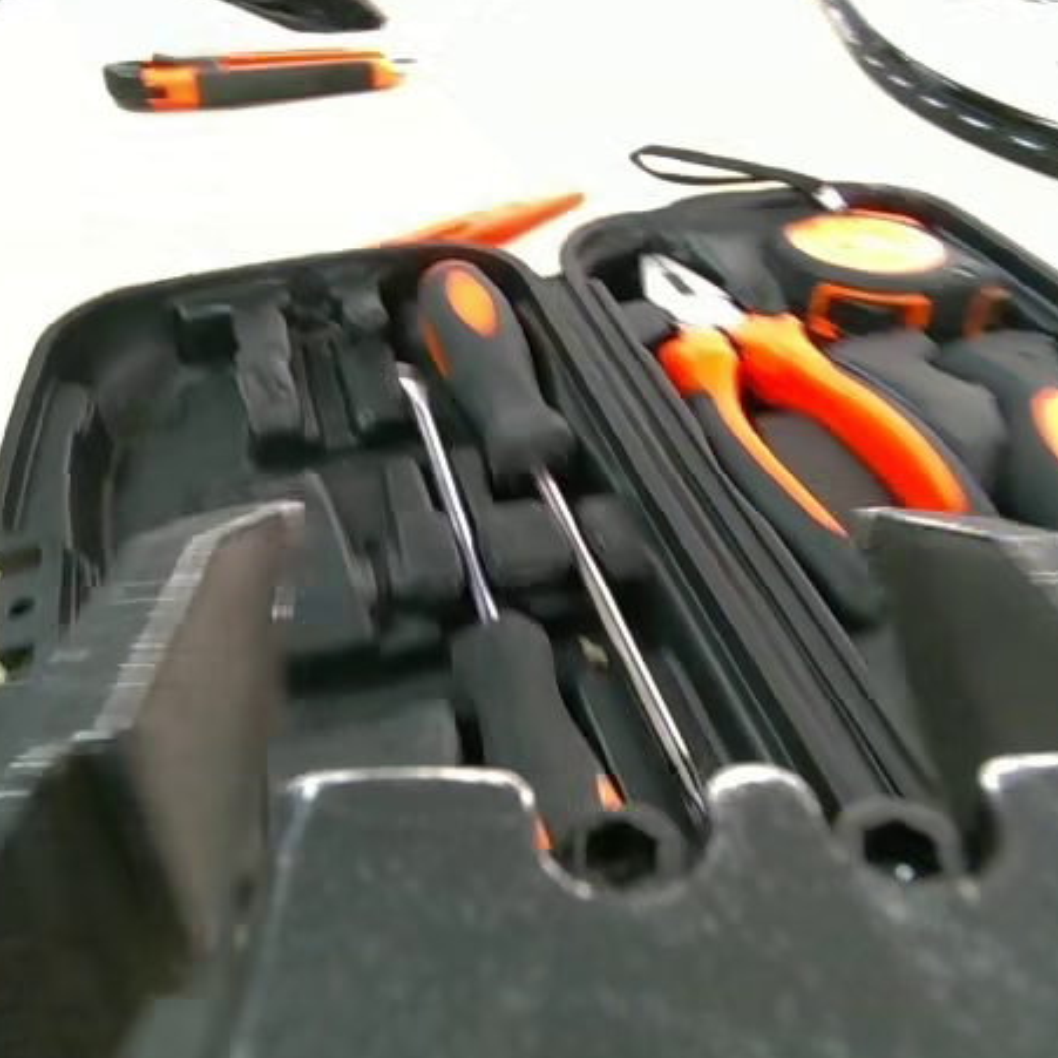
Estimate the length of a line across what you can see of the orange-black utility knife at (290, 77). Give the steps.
Actual span ≈ 14.1 cm
Edges: (107, 87), (400, 72)
Apparent span = √((400 - 107)² + (87 - 72)²) = 293 px
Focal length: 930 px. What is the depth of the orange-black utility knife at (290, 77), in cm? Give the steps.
Distance = focal length · actual span / apparent span = 930 · 14.1 / 293 = 44.8 cm
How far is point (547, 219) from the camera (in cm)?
36.4
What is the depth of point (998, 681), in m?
0.082
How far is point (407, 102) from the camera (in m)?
0.454
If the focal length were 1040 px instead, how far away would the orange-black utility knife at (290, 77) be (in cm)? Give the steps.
Distance = focal length · actual span / apparent span = 1040 · 14.1 / 293 = 50.0 cm
